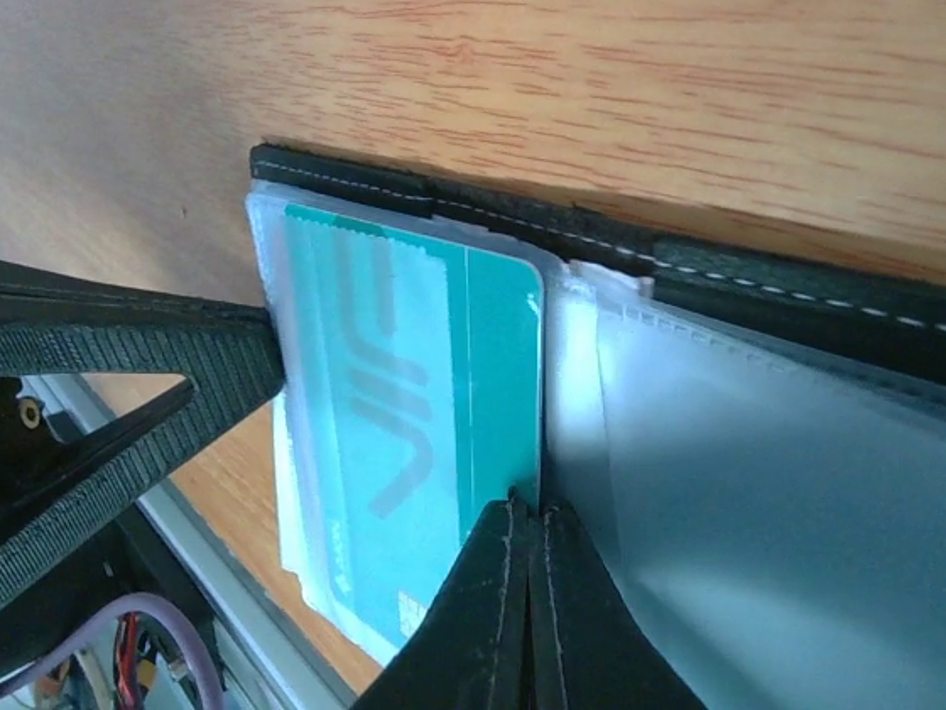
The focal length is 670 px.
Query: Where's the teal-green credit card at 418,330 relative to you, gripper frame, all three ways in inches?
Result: 0.7 in to the left, 1.0 in up, 0.6 in forward.
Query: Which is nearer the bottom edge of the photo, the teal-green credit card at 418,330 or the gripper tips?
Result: The gripper tips.
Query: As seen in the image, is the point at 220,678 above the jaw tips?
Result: No.
